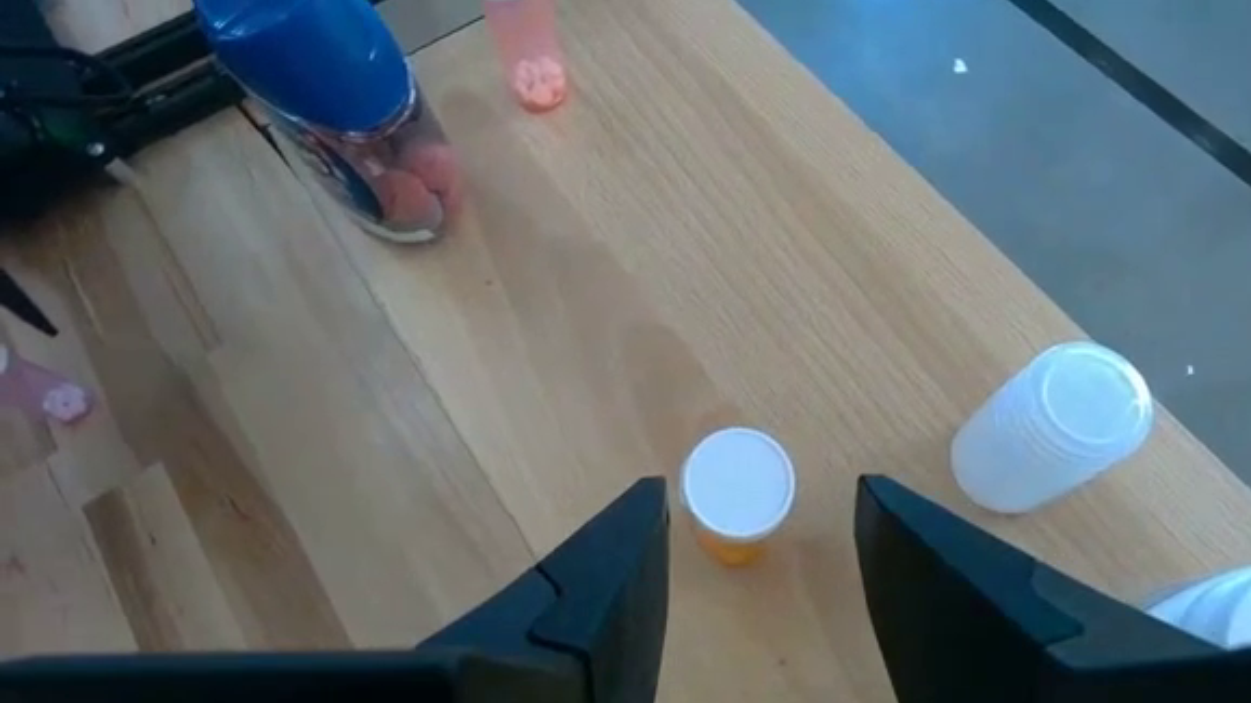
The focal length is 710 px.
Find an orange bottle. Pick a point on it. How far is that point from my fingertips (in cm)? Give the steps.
Where the fingertips would meet: at (773, 506), depth ≈ 10.9 cm
Orange bottle: at (736, 492), depth ≈ 16.3 cm
Ahead = object depth − fingertip depth = 16.3 − 10.9 = 5.4 cm
Right of the fingertips ≈ -0.3 cm
Down from the fingertips ≈ 0.6 cm
Total distance = √(ahead² + right² + down²) = √(5.4² + (-0.3)² + 0.6²) = 5.4 cm
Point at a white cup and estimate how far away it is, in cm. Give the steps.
Position in the image: (1055, 422)
Edge pixels: (1016, 374), (1082, 483)
Span in the image = √((1082 − 1016)² + (483 − 374)²) = 127 px
Physical span ≈ 3.3 cm
Depth = focal length × physical span / span in the image = 710 × 3.3 / 127 = 18.4 cm
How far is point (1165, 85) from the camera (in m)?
1.580
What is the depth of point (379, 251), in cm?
26.0
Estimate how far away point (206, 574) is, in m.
0.359
